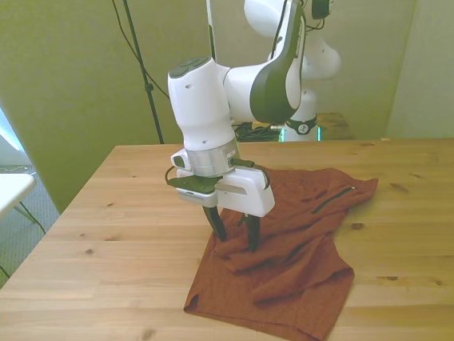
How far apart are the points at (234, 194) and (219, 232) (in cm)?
14.6
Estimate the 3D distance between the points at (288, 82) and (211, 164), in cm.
17.5
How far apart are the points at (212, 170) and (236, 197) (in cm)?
6.3
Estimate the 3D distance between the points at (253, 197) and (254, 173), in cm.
3.9
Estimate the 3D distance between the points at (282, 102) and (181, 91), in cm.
15.2
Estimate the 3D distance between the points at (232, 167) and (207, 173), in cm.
4.3
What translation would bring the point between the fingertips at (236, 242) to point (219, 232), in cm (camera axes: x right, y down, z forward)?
-3.7, -1.6, 1.5
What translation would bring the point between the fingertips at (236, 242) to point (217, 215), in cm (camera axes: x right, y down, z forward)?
-3.9, -5.2, 0.4
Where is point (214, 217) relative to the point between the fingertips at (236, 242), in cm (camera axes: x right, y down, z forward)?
-4.4, -5.0, -0.2
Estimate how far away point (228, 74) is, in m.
0.53
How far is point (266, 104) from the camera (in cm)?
48.4
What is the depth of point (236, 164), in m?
0.51
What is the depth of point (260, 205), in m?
0.50
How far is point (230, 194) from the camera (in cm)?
53.6
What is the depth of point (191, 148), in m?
0.50
